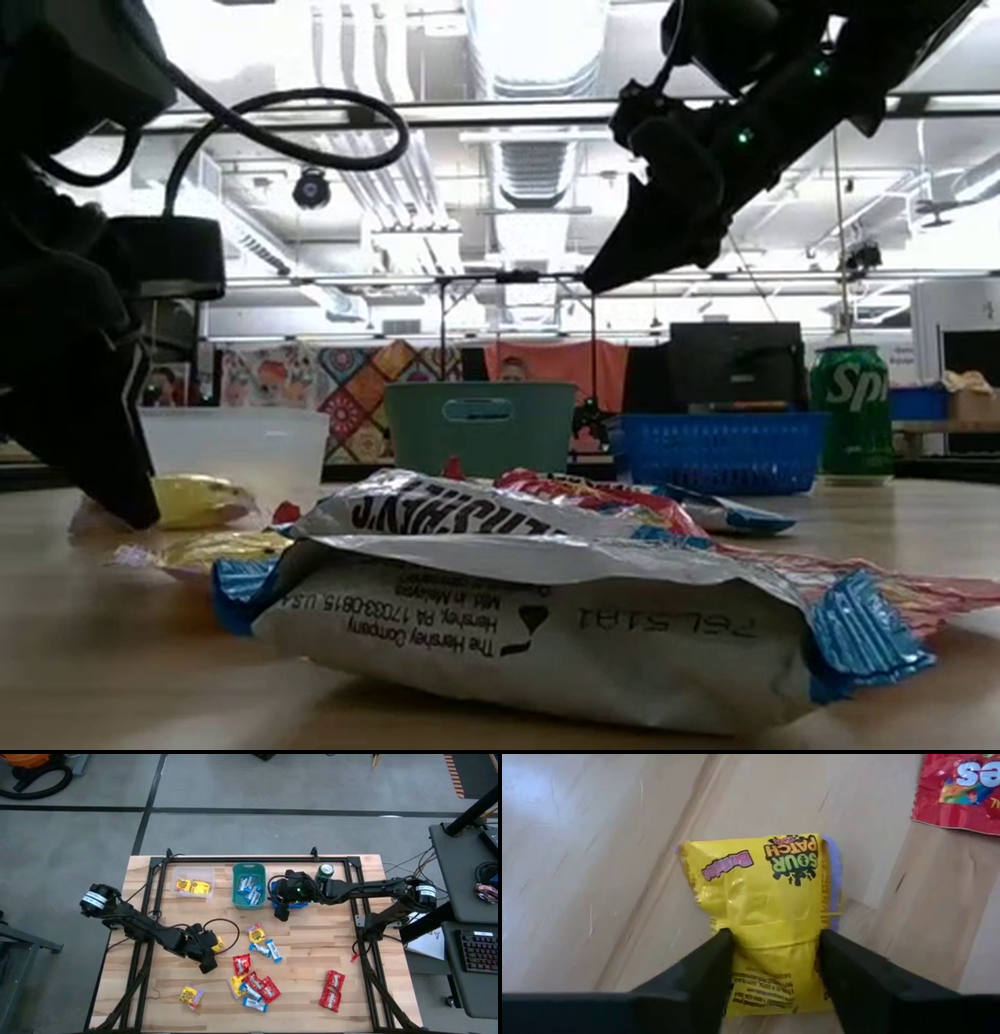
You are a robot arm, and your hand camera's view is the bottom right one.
Distance of the yellow candy packet located at (763,929) from the gripper fingertips? I need it in mm.
18
